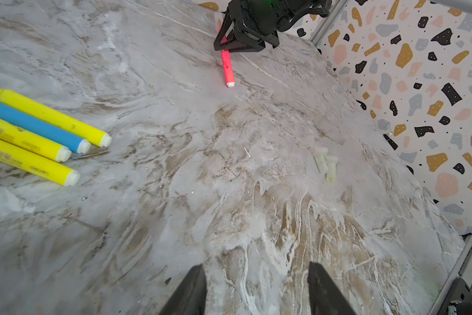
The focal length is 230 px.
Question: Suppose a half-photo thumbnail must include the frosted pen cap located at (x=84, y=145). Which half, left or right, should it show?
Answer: left

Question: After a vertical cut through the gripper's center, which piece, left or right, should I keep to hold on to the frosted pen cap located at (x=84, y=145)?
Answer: left

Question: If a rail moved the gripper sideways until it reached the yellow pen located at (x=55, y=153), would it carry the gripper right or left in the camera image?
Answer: left

